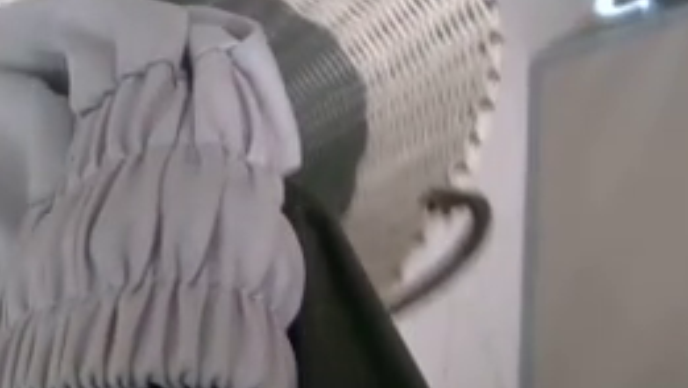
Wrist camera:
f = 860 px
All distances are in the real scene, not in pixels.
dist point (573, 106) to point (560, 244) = 0.2 m
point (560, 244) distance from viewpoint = 1.3 m
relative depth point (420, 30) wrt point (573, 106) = -0.6 m
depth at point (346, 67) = 0.8 m
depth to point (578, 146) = 1.4 m
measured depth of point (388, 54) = 0.8 m
